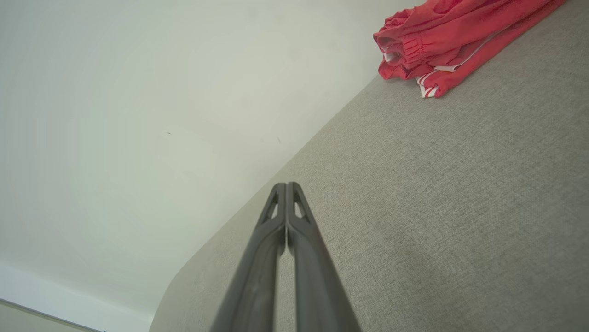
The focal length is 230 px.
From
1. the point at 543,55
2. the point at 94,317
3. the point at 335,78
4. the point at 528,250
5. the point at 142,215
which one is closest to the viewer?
the point at 528,250

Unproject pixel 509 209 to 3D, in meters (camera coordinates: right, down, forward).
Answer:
(0.150, 0.019, 0.152)

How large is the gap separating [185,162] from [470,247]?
2.232ft

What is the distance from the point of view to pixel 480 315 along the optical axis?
0.13 metres

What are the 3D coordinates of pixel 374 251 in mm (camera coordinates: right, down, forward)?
(75, 63, 210)

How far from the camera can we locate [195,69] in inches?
21.41

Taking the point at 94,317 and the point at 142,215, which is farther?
the point at 94,317

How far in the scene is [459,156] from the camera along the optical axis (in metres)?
0.20

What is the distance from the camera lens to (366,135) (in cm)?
33.2

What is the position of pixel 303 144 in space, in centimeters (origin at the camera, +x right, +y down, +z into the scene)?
(2.6, -11.2, 65.1)

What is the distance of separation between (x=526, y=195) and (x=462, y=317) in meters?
0.09

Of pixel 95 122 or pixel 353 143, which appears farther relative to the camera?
pixel 95 122

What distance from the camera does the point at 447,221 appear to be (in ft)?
0.58

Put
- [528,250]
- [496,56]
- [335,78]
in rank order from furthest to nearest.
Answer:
[335,78] → [496,56] → [528,250]

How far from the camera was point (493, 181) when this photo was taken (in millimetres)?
169

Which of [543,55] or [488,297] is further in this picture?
[543,55]

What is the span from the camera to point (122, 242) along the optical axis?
31.50 inches

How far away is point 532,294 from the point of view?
0.12 m

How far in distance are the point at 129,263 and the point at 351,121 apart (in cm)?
96.0

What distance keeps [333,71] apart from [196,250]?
750 mm

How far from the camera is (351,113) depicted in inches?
16.83

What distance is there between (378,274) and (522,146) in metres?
0.15

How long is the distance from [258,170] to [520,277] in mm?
613
